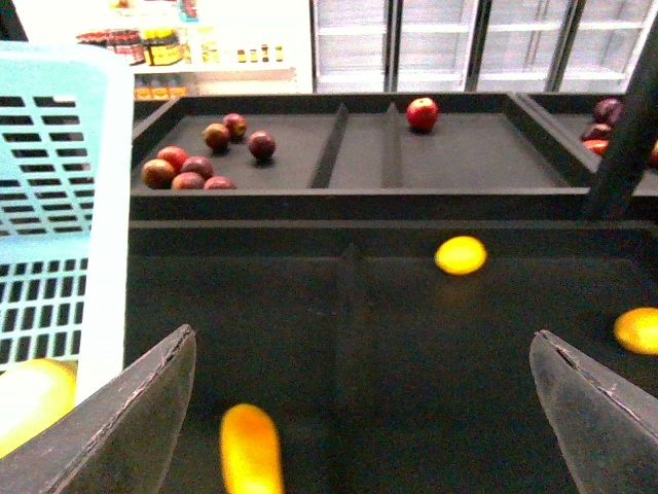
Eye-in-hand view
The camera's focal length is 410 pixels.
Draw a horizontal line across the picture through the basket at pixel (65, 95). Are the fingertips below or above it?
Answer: Below
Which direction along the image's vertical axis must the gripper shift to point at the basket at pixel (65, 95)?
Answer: Up
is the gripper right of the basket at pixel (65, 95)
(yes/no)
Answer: Yes
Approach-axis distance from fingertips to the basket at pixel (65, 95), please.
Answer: Around 22.3 cm
